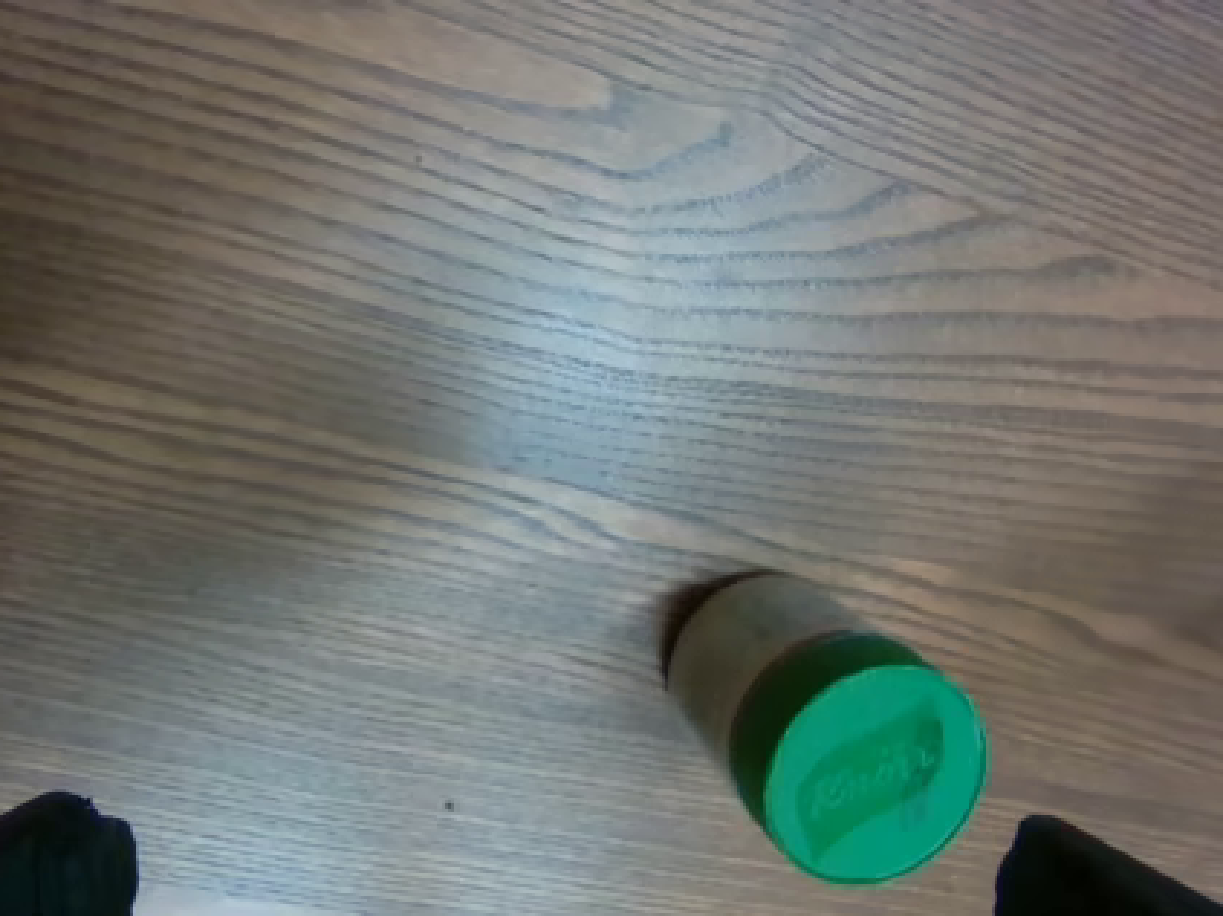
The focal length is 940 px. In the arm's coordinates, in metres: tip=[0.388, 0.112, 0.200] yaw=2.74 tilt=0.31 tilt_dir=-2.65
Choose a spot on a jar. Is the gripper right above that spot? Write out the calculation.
Jar: at (837, 723)
Spot straight below the gripper: (422, 491)
Error right in the picture ≈ 0.101 m
Error up in the picture ≈ -0.049 m
Picture right, in the arm's axes = (cos(yaw), sin(yaw)) = (cos(2.74), sin(2.74)) = (-0.920, 0.391)
Picture up, in the arm's axes = (-sin(yaw), cos(yaw)) = (-0.391, -0.920)
Move = error right × picture right + error up × picture up = 0.101 × (-0.920, 0.391) + (-0.049) × (-0.391, -0.920) = (-0.074, 0.085) m
Target = tip + move = (0.388, 0.112) + (-0.074, 0.085) = (0.314, 0.197) m
Length of the move = √((-0.074)² + 0.085²) = 0.113 m
Lined up (within 0.02 m)? 0.113 ≥ 0.02, so no
